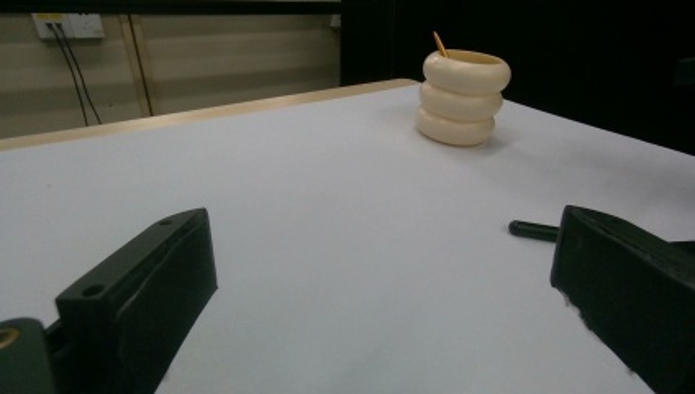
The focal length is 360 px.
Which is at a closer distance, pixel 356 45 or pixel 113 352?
pixel 113 352

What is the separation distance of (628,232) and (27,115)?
1589mm

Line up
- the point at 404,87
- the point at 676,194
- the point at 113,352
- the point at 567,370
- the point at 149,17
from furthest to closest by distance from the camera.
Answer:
1. the point at 149,17
2. the point at 404,87
3. the point at 676,194
4. the point at 567,370
5. the point at 113,352

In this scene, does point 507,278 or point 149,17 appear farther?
point 149,17

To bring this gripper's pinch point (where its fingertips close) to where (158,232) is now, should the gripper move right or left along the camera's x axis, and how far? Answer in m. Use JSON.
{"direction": "left", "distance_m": 0.051}

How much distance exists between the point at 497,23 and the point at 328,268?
113.0 centimetres

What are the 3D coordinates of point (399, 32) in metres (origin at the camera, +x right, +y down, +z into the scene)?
(0.220, -0.704, 1.511)

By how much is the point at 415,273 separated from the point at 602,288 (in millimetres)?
176

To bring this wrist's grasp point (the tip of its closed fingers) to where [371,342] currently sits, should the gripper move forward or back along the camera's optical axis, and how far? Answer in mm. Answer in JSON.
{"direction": "forward", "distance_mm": 87}

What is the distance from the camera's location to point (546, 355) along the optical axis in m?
0.202

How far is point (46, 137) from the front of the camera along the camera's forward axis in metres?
0.428

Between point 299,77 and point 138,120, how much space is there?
55.27 inches

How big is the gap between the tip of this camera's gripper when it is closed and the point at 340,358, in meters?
0.111

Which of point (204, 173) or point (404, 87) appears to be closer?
point (204, 173)

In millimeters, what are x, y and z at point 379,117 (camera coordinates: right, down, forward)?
(46, -116, 515)

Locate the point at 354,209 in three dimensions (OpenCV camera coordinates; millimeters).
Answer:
(6, 10, 311)

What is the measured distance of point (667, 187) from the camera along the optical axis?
390mm

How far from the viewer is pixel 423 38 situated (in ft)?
4.587

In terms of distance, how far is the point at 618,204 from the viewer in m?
0.353

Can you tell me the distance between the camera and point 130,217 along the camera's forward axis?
0.907 feet

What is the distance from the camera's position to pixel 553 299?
23.8cm

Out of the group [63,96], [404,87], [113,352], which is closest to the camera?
[113,352]

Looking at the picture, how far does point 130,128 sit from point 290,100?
0.811 ft

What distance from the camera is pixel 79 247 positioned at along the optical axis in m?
0.245

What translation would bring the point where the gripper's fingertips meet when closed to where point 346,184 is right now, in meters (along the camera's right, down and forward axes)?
(-0.010, -0.020, 0.232)

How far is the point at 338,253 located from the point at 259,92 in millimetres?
1592

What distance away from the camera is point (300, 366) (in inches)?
7.26
